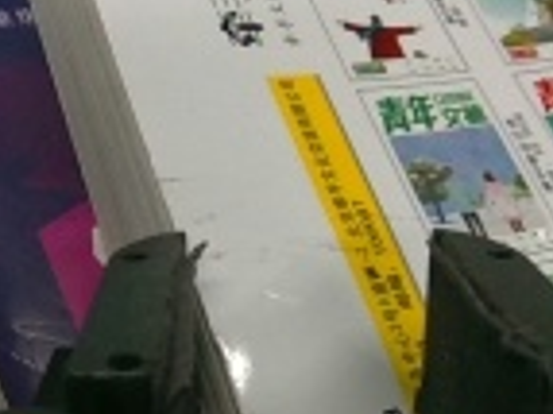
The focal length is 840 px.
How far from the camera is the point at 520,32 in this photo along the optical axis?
0.16 m

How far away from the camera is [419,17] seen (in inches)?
5.74

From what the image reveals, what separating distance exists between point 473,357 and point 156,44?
6.0 cm

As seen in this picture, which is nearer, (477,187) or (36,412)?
(36,412)

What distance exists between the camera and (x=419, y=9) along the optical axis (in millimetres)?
147

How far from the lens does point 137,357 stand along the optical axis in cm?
7.2

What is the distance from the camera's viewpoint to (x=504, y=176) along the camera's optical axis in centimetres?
12.8

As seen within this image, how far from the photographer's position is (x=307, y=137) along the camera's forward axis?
4.52 inches

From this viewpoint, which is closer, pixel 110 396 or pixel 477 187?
pixel 110 396

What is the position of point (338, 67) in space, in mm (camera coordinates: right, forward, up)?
(9, 127, 21)

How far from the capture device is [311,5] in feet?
0.44

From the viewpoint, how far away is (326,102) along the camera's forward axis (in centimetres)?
12.1

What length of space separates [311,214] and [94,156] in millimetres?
44

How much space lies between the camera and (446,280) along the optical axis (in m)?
0.09

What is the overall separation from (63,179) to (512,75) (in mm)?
78

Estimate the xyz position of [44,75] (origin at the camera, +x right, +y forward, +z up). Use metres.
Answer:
(-0.041, 0.148, 0.023)

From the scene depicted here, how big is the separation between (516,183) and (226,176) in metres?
0.05

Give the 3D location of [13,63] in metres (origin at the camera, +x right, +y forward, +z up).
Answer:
(-0.046, 0.146, 0.025)

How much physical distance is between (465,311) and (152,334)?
3.2 centimetres

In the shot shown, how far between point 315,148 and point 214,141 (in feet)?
0.05
